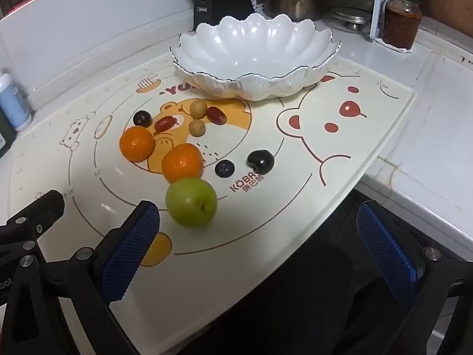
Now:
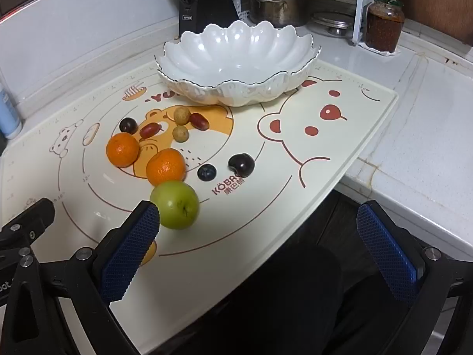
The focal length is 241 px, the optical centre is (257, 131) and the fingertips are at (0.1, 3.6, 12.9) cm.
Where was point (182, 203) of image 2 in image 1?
[200, 200]
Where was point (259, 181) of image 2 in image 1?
[279, 179]
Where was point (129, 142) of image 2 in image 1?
[143, 136]
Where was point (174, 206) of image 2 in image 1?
[192, 204]
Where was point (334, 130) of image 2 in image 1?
[354, 127]
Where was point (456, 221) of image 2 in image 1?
[472, 224]
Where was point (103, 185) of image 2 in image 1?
[116, 179]
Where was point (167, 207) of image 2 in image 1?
[184, 204]
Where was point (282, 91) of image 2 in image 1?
[302, 86]
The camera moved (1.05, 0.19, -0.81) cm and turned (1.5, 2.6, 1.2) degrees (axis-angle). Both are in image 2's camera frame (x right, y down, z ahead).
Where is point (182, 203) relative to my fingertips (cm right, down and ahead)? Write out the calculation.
In image 1: (200, 200)
Lens distortion: small
Without the rotation = (200, 200) rotated by (-1.5, -2.6, -1.2) degrees = (189, 209)
Disparity in x = 189 - 182 = 7 px, too small to triangulate
Depth ≈ 20.4 cm
Right of the camera ≈ -6.9 cm
Down from the camera ≈ 6.5 cm
From the fingertips = (right, down, depth) - fingertips = (-6.9, 6.5, 20.4) - (0.1, 3.6, 12.9) = (-7.0, 2.9, 7.5) cm
Would closing now pinch that exact spot? no
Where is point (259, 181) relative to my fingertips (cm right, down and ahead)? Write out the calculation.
In image 1: (279, 179)
Lens distortion: small
Without the rotation = (279, 179) rotated by (-1.5, -2.6, -1.2) degrees = (269, 185)
Disparity in x = 269 - 259 = 10 px
Pixels from centre = 269 - 257 = 12 px
Depth = (focal length * move right - pixels from centre * move ahead) / disparity = (241 * 1.05 - 12 * (-0.81)) / 10 = (253.05 - (-9.72)) / 10 = 262.77 / 10 = 26.3 cm
Right of the camera = (x - centre x) * depth / focal length = (259 - 257) * 26.3 / 241 = 0.2 cm
Down from the camera = (y - centre y) * depth / focal length = (181 - 131) * 26.3 / 241 = 5.5 cm
From the fingertips = (right, down, depth) - fingertips = (0.2, 5.5, 26.3) - (0.1, 3.6, 12.9) = (0.1, 1.9, 13.4) cm
Would closing now pinch that exact spot? no
